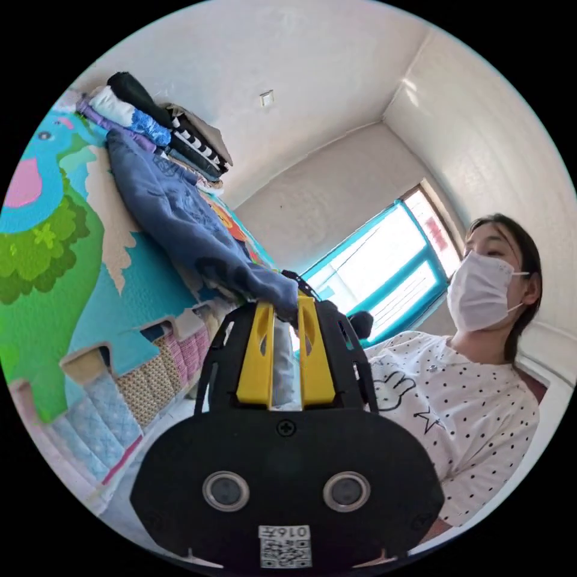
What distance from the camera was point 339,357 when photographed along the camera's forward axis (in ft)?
0.249

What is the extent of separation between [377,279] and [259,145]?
87.64 inches

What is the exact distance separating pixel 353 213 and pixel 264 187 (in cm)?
121.5

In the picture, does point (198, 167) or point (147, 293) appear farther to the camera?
point (198, 167)

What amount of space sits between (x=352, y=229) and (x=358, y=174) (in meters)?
0.791

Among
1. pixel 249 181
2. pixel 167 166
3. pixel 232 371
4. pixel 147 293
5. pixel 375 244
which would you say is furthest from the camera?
pixel 375 244

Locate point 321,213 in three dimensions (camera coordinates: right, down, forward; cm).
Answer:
(40.0, -101.1, 198.3)

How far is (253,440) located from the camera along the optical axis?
0.134 ft

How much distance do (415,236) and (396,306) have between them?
110.6cm

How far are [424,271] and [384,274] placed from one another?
700mm

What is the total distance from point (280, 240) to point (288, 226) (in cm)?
21.2

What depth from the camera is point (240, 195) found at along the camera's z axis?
185.5 cm

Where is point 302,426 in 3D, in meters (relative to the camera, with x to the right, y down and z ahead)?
(0.004, 0.044, 0.045)

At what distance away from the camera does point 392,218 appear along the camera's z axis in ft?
6.669

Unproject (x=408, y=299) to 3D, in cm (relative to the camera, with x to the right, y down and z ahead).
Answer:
(183.3, 8.4, 223.2)

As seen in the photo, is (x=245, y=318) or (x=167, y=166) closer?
(x=245, y=318)

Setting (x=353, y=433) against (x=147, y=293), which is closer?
(x=353, y=433)

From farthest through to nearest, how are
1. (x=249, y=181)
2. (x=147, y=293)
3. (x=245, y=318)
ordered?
(x=249, y=181) → (x=147, y=293) → (x=245, y=318)

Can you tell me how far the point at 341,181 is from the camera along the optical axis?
1853 millimetres

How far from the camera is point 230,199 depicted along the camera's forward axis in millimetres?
1801

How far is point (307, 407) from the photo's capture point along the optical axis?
0.060 metres

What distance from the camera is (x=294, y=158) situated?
1736mm

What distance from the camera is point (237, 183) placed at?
5.256 feet
